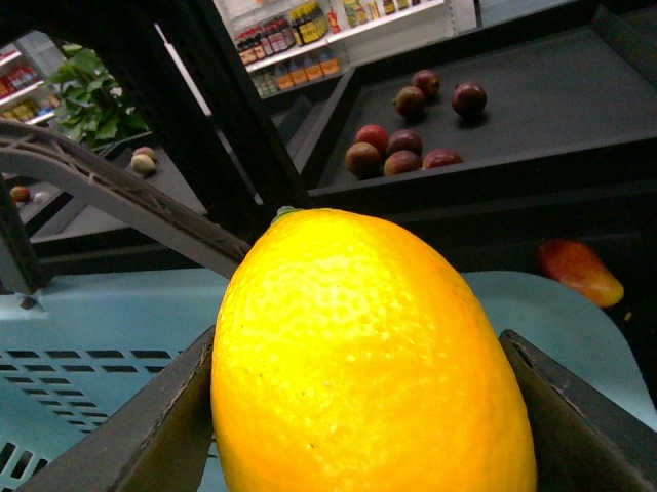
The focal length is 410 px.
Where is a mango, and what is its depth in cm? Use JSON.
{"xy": [370, 339], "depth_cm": 6.7}
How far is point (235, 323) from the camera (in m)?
0.076
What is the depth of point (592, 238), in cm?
58.3
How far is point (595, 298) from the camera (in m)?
0.495
